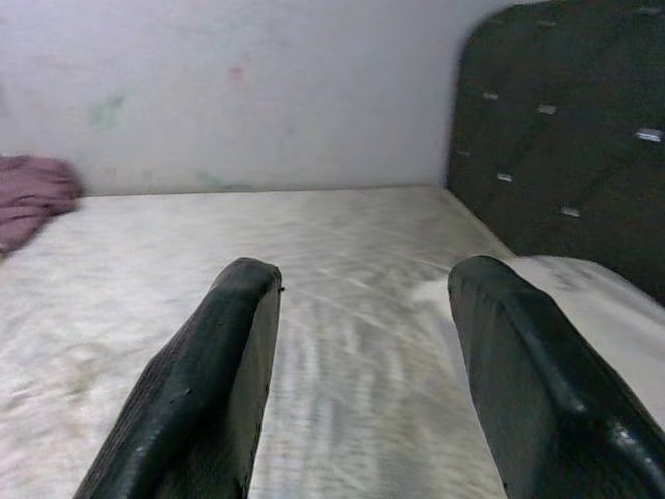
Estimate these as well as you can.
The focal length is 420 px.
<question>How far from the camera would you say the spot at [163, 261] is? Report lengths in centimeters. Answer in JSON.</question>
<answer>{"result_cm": 100.9}</answer>
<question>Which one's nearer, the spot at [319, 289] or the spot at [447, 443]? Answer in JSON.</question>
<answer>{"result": "spot at [447, 443]"}</answer>
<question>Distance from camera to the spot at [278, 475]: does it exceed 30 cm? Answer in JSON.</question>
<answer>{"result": true}</answer>
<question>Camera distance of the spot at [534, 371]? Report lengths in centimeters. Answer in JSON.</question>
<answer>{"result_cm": 6.5}</answer>
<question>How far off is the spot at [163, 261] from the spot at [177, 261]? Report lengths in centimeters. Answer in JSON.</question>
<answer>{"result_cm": 3.3}</answer>
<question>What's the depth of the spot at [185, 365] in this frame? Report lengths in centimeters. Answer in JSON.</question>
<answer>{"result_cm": 6.2}</answer>
